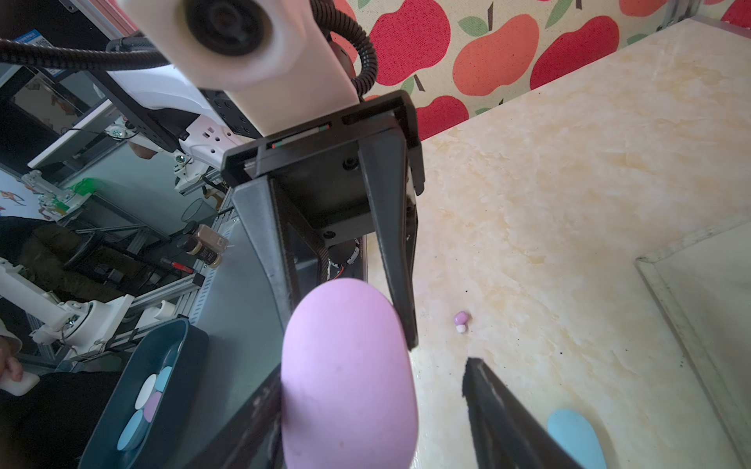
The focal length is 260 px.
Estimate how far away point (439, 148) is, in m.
0.607
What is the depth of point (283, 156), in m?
0.121
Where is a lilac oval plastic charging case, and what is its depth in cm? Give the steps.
Position in the image: (348, 385)
Edge pixels: (281, 373), (411, 373)
Span in pixels = 411 - 281 = 130 px
Real span ≈ 4.2 cm
Depth = focal length * real span / span in pixels = 260 * 4.2 / 130 = 8.4 cm
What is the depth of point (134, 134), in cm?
33.0
